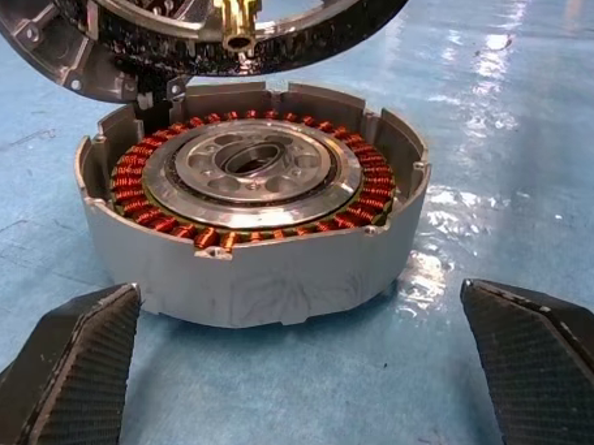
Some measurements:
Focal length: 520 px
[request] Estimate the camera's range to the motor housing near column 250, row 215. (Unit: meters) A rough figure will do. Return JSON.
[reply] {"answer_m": 0.12}
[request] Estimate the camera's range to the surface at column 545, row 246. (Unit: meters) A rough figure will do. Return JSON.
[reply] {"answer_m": 0.16}
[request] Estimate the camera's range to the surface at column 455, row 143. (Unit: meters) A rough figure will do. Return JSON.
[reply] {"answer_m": 0.22}
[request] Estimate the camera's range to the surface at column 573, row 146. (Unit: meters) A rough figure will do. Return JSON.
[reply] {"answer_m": 0.22}
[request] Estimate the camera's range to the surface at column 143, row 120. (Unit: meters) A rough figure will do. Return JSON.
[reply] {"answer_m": 0.16}
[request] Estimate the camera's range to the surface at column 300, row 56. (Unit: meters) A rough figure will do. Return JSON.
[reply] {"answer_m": 0.13}
